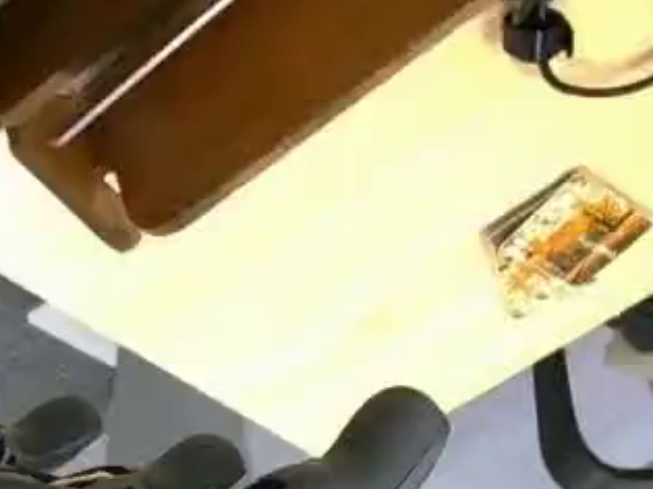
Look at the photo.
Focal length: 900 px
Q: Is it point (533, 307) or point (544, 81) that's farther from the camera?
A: point (533, 307)
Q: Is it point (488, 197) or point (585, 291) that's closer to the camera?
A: point (488, 197)
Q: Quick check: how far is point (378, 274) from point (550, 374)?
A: 66.0 centimeters
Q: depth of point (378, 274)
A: 45.5 centimeters
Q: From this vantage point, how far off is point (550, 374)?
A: 106.4 centimeters
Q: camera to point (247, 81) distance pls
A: 16.7 centimeters
